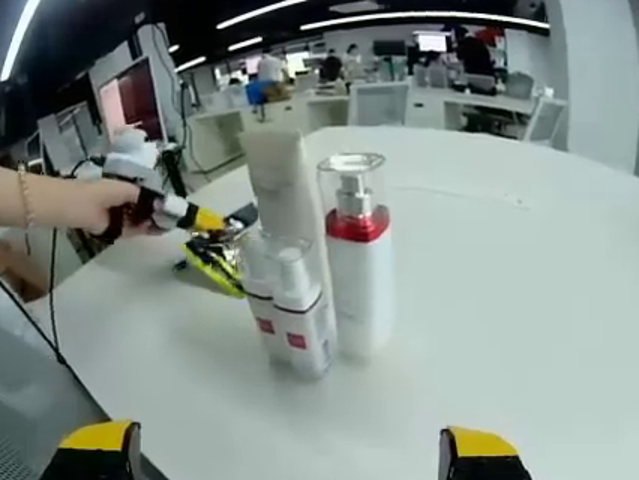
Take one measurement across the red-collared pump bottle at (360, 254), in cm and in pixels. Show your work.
Real size: about 4.3 cm
Endpoints: (328, 258), (391, 252)
Apparent size = sqrt((391 - 328)^2 + (258 - 252)^2) = 63 px
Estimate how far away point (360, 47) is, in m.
4.10
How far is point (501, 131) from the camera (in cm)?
233.2
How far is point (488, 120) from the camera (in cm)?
236.1
